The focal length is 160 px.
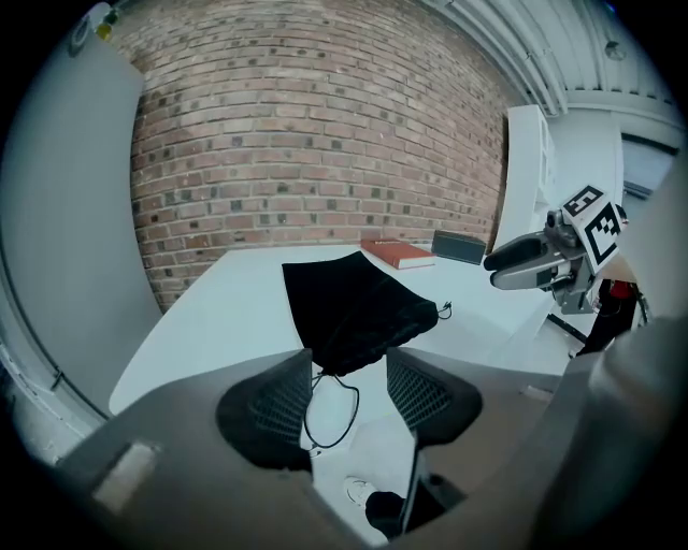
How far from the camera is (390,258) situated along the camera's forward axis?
1.602ft

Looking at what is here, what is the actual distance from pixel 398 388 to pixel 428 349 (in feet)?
0.506

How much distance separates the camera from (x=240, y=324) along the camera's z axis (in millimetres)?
220

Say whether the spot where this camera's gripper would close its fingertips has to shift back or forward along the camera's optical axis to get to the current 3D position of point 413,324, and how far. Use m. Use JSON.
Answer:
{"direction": "forward", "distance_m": 0.124}

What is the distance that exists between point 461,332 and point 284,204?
0.642 m

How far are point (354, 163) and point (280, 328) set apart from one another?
2.080 ft

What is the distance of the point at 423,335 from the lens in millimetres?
225

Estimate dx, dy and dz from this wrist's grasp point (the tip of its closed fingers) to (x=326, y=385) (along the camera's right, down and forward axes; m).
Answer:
(-0.030, 0.068, 0.042)

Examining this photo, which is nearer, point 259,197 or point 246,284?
point 246,284

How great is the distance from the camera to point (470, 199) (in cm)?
84.2

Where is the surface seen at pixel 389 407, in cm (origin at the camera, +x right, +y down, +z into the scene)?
(4.3, 13.6, 13.1)

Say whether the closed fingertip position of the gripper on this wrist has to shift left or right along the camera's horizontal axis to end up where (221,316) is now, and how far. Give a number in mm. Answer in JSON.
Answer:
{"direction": "left", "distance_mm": 218}

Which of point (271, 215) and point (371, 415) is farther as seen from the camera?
point (271, 215)

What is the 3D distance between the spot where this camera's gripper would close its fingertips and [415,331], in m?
0.155

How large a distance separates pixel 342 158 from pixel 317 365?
2.189ft

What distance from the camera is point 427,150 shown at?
63.4cm

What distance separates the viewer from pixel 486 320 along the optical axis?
9.87 inches

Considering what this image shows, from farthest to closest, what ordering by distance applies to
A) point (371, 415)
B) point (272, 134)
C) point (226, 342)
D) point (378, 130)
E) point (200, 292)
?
point (378, 130)
point (272, 134)
point (200, 292)
point (226, 342)
point (371, 415)

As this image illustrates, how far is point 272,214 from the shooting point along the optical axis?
1.830 ft

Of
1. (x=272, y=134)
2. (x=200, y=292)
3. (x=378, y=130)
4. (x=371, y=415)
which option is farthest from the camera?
(x=378, y=130)

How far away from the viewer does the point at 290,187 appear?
54.0 cm

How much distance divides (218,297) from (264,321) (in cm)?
14.0

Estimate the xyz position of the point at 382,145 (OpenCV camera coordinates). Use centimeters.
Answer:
(14.9, -53.0, 57.1)

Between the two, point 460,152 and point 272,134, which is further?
point 460,152

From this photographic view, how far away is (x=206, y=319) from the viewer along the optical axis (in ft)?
0.707

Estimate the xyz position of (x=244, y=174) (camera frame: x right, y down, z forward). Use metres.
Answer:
(-0.359, -0.344, 0.467)

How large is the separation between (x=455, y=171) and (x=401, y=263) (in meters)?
0.755
